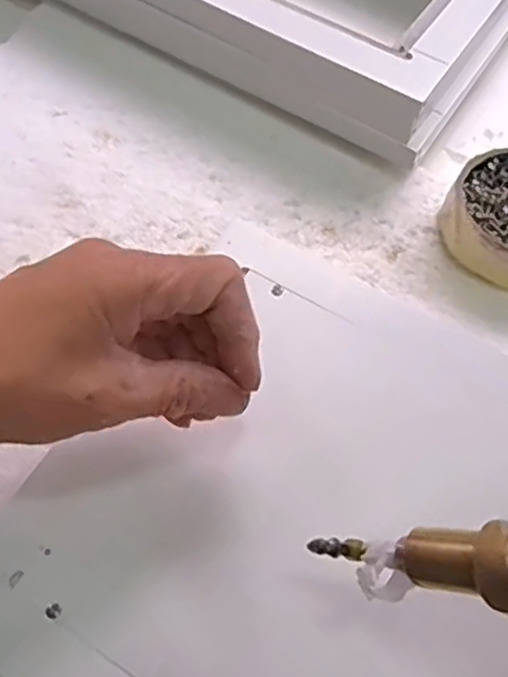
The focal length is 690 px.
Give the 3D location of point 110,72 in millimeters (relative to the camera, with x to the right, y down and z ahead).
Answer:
(-106, -196, 491)

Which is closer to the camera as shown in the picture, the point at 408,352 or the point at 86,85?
the point at 408,352

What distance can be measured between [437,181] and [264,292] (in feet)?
0.53

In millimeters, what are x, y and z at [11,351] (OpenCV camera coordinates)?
(-83, 4, 237)

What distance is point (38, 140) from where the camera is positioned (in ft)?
1.49

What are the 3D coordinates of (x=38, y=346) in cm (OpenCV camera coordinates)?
(-7.5, 0.2, 23.9)

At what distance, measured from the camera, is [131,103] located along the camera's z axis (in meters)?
0.47

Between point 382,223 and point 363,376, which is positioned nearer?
point 363,376

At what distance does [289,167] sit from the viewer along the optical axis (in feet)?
1.50

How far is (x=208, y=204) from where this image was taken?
1.423 feet

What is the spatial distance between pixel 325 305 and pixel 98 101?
0.737 feet

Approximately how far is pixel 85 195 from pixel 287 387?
187 mm

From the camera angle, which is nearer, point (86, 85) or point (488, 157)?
point (488, 157)

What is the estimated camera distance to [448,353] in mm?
388

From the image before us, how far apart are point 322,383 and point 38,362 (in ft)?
0.55

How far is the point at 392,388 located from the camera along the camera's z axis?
0.37 m

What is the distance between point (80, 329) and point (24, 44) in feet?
1.14

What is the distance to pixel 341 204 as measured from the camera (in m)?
0.44

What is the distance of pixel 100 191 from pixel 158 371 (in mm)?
207

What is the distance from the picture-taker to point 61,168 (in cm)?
44.4

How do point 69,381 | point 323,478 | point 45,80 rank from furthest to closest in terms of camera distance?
1. point 45,80
2. point 323,478
3. point 69,381

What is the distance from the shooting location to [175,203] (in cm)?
43.5

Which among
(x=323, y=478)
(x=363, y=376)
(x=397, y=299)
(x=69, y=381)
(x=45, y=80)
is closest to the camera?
(x=69, y=381)
